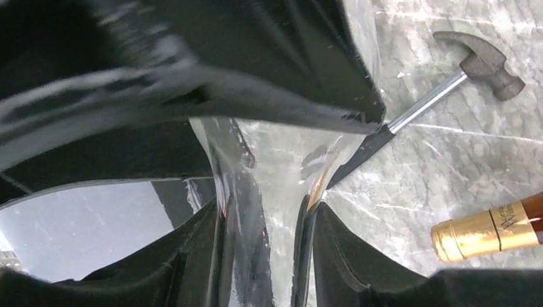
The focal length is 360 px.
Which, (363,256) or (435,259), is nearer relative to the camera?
(363,256)

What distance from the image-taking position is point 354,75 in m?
0.11

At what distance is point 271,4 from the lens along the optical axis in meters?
0.08

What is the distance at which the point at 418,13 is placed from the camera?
0.24 m

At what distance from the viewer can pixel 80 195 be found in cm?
47.6

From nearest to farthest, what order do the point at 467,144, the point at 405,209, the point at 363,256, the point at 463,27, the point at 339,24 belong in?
the point at 363,256 → the point at 339,24 → the point at 463,27 → the point at 467,144 → the point at 405,209

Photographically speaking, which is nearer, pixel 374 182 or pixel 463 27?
pixel 463 27

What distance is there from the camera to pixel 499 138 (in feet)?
0.83

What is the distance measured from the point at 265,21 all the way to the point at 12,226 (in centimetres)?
67.1

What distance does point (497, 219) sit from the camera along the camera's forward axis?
0.23 m

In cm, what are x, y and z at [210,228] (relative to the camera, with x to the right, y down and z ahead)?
(-1.9, 2.3, 11.1)

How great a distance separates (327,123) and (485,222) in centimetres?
19.2

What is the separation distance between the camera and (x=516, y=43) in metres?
0.23

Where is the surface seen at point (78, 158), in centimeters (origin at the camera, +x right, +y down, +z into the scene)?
(-7.6, 0.2, 14.3)

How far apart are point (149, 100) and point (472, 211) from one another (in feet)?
0.96

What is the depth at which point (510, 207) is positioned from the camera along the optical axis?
0.23 metres

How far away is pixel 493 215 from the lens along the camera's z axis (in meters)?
0.23

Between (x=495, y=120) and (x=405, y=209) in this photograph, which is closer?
(x=495, y=120)

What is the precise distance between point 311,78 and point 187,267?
56 mm

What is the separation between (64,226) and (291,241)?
518 mm

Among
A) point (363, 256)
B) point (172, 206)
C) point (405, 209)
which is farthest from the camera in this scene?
point (172, 206)

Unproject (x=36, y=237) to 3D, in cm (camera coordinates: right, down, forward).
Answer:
(-37.0, 13.3, 57.0)

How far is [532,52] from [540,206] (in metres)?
0.10
